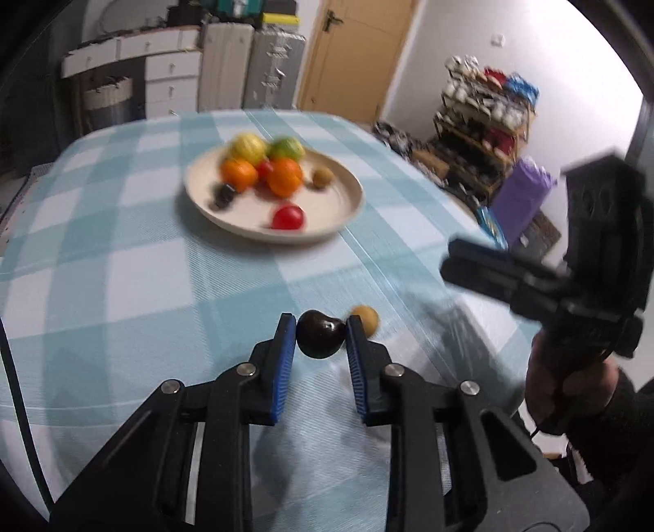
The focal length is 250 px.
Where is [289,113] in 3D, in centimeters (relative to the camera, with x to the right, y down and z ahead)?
(-8.7, -39.9, 61.7)

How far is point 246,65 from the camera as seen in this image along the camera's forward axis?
4.208 feet

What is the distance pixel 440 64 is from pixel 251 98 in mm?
1938

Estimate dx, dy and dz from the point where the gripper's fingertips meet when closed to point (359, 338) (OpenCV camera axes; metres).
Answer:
(0.017, 0.000, -0.028)

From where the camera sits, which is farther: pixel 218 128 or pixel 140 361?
pixel 218 128

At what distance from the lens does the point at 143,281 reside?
191 mm

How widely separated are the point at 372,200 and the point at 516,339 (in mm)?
300

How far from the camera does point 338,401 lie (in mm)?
167

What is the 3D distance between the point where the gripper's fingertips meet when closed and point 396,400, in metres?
0.069

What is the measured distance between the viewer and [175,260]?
0.713 feet

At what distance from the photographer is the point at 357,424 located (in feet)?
0.513

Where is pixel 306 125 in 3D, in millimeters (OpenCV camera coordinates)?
(-36, -332, 571)

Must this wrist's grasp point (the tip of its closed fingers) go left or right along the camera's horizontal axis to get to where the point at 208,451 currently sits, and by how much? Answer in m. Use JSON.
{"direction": "left", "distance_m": 0.028}

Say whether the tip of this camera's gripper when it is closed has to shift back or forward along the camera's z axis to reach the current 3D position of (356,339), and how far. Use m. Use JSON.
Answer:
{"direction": "back", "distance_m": 0.028}

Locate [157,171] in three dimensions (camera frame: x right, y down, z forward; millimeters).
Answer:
(-251, -132, 311)

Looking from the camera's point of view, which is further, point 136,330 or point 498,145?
point 498,145

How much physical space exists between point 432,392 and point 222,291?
0.188 m

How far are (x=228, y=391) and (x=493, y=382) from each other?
0.885ft

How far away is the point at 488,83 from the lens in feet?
4.053

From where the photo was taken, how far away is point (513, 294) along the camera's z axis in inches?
5.04

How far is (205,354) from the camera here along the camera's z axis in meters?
0.167

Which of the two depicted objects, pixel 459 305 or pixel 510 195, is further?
pixel 510 195

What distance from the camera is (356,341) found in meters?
0.100

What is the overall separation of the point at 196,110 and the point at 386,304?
6.188 feet

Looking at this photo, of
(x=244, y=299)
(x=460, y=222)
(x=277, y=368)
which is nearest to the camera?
(x=277, y=368)

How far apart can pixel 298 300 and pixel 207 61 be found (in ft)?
5.958

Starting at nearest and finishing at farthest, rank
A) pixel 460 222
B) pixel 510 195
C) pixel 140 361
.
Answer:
pixel 140 361 → pixel 460 222 → pixel 510 195
